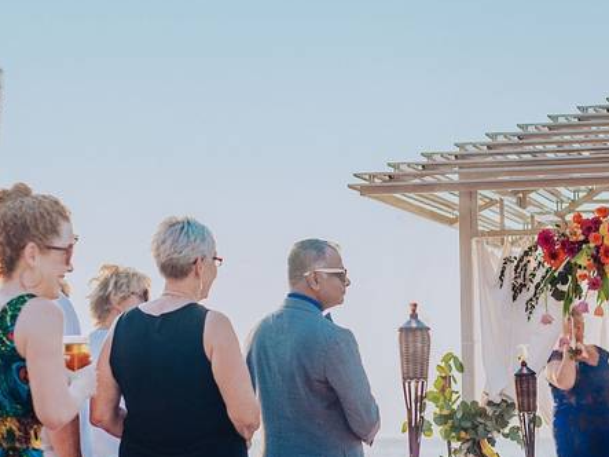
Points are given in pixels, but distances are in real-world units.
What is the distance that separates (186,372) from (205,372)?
63 mm

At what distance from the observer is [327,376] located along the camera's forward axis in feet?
19.6

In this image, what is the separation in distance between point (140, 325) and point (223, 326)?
0.29m

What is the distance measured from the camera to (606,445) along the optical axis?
33.6 ft

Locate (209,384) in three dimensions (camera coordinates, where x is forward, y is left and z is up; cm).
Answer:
(498, 31, -51)

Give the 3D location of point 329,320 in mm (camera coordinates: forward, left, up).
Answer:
(6142, -101, -372)

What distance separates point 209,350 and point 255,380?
1223 mm

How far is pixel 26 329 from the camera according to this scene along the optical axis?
14.4ft

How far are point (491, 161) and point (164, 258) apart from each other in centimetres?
409

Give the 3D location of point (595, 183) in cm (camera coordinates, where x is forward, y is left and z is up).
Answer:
(863, -168, 26)

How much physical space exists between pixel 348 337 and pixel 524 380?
151 centimetres

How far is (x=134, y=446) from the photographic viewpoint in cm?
504

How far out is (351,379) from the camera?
5943 mm

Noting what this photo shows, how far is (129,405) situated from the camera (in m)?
5.08

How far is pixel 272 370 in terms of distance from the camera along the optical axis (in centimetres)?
609

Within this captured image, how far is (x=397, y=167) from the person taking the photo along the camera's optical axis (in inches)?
351

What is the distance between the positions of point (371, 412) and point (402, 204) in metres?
3.64

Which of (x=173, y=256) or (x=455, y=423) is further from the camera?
(x=455, y=423)

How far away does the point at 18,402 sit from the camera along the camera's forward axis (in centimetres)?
442
